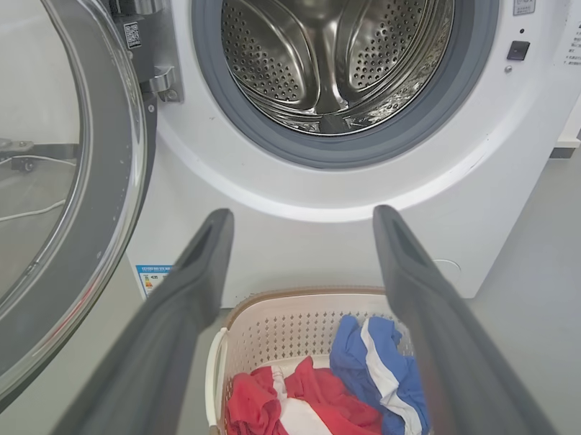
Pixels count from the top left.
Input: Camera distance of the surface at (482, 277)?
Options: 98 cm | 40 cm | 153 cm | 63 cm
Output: 63 cm
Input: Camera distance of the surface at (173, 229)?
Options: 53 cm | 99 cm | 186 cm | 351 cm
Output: 53 cm
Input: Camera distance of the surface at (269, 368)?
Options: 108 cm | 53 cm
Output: 53 cm
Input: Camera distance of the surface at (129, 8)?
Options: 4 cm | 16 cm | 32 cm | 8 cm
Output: 32 cm
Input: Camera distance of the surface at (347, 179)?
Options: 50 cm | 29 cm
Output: 50 cm
